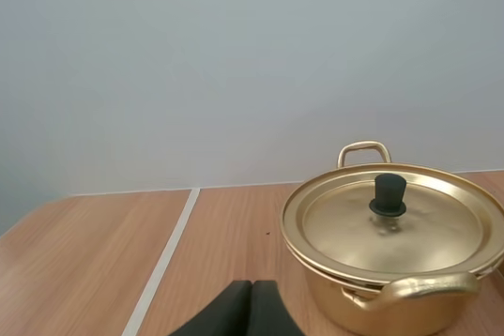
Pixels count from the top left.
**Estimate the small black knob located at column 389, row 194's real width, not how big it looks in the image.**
About 2 centimetres across.

